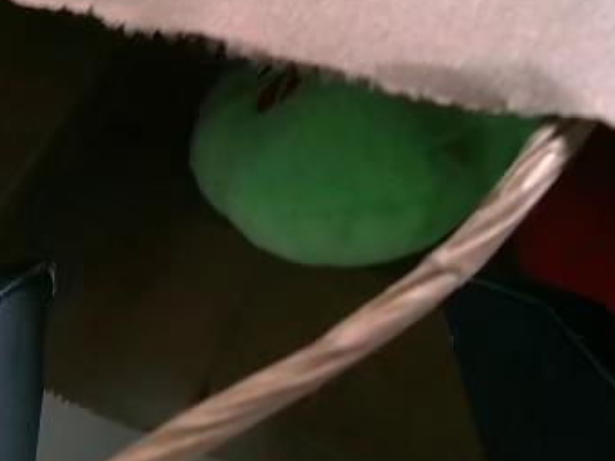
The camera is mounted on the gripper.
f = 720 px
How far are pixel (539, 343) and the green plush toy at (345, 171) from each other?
81 millimeters
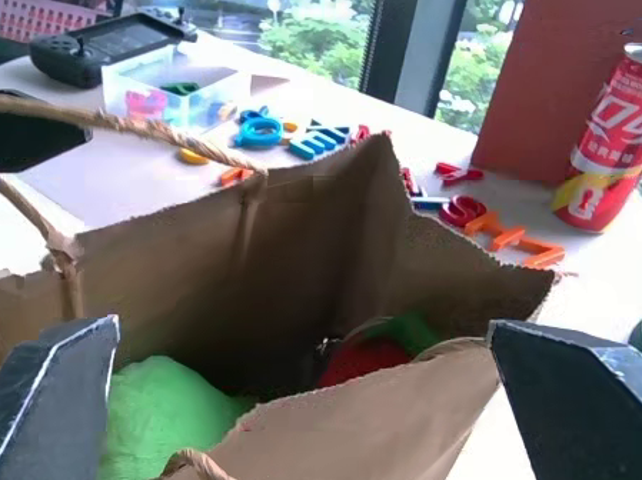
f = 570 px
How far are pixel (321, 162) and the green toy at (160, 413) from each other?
129 millimeters
